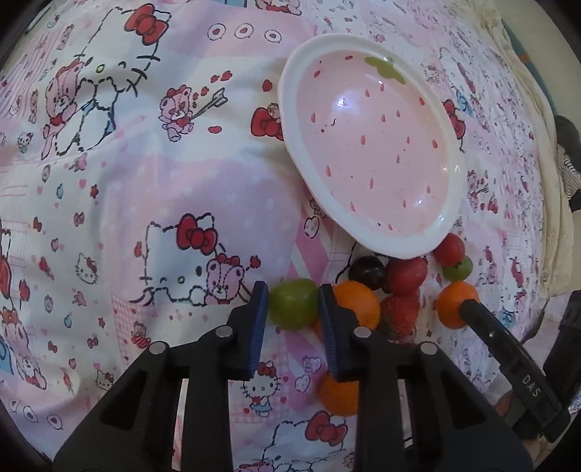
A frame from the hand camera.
Which one's further back, the surface at (236, 325) or the surface at (397, 170)?
Ranking the surface at (236, 325) and the surface at (397, 170) by depth, the farther comes out as the surface at (397, 170).
Is the surface at (152, 68) further away from the camera than the surface at (419, 205)? (yes/no)
no
Please estimate how far the surface at (450, 164) lies from the surface at (419, 205).
The direct distance between the surface at (450, 164) and the surface at (419, 205) works out to 6.7 cm.
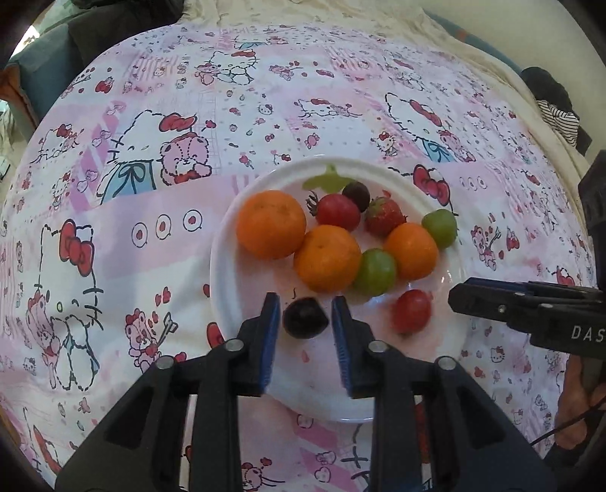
Is the surface at (119, 138) further away from the camera than the surface at (365, 402)? (yes/no)
yes
Please estimate how far the surface at (365, 402) lies from the surface at (119, 138).
The direct distance between the surface at (365, 402) and the surface at (119, 138) works out to 30.8 cm.
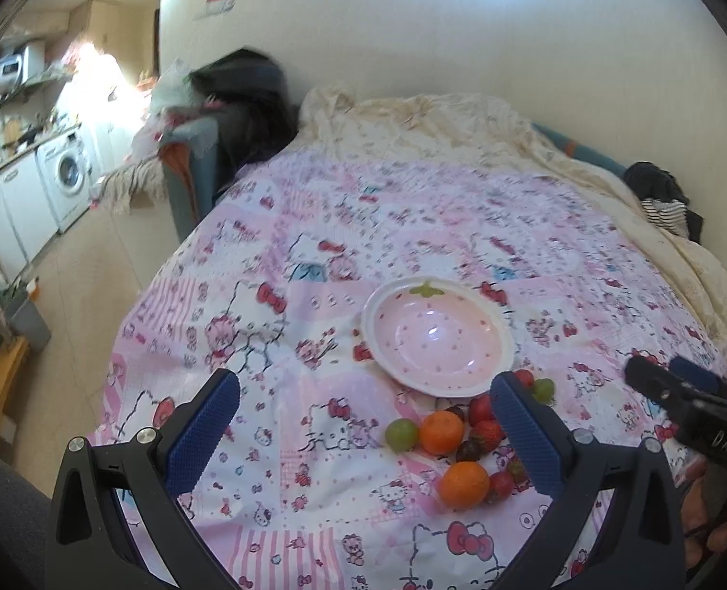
Is the surface at (256, 432) further away from the camera than the surface at (468, 409)? (yes/no)
no
Please estimate how far the surface at (256, 432) lies from the surface at (270, 416).
The direct distance between the surface at (256, 432) and the surface at (270, 416) works out to 2.2 cm.
